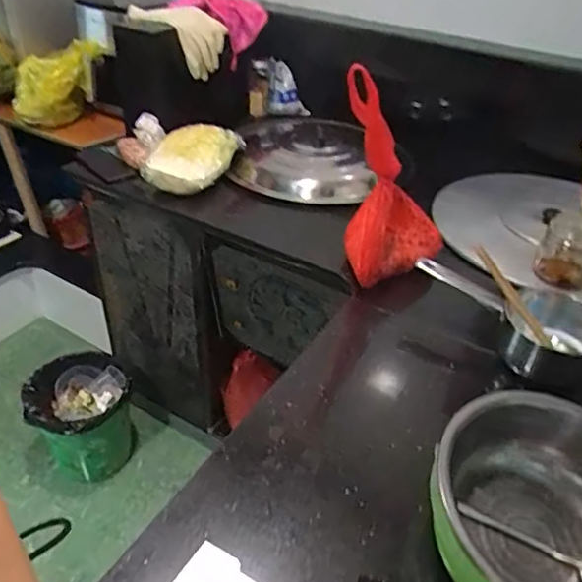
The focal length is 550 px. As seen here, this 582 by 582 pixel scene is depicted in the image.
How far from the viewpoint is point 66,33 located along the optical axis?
1.436m

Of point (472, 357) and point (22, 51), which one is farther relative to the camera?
point (22, 51)

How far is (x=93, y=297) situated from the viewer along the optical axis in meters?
1.654

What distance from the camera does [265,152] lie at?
51.33 inches

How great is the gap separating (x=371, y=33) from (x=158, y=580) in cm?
117.5

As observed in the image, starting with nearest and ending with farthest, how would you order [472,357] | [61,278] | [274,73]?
[472,357], [274,73], [61,278]

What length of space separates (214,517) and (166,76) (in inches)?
39.32

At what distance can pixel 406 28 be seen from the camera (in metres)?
1.155

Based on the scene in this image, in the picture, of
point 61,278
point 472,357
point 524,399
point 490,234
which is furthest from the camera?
point 61,278

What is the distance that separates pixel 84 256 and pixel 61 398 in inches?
20.27

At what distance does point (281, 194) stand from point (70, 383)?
0.761 m

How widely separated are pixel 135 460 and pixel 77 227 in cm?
78.6

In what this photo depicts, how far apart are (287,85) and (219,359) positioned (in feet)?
2.316

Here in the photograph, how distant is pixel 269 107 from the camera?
144.0 centimetres

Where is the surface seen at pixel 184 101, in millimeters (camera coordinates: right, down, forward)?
(-244, -433, 1258)

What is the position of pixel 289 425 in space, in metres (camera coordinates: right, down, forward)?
(-0.002, 0.170, 0.697)

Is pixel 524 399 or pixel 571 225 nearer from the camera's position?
pixel 524 399

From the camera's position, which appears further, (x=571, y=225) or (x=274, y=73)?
(x=274, y=73)

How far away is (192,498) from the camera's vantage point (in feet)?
1.970

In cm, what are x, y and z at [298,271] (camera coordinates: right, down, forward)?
(1.4, -3.5, 101.2)

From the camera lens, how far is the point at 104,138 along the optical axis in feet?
4.657

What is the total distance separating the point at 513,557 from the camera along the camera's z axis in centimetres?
55.2

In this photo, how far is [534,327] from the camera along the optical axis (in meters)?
0.801
